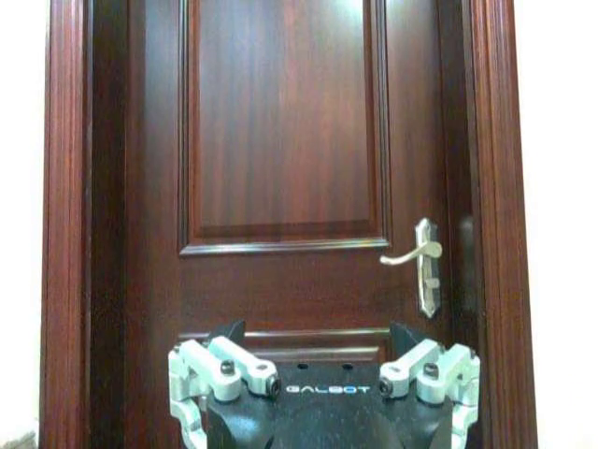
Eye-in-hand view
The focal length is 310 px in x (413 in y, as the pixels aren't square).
Input: Looking at this photo, would you say the surface at <542, 209> is nearer to the camera than the surface at <416, 177>?
A. No
B. Yes
Output: B.
Input: Looking at this photo, would you say the surface at <164, 343> is nearer to the camera than the surface at <576, 157>?
A. No
B. Yes
Output: A.
Input: Looking at this photo, what's the depth of the surface at <161, 106>?
A. 26 inches
B. 44 inches
Output: A.
Input: please estimate depth for the surface at <165, 44>
A. 26 inches
B. 14 inches
Output: A.
Input: depth from camera for the surface at <242, 98>
A. 26 inches
B. 49 inches
C. 94 inches
Output: A.
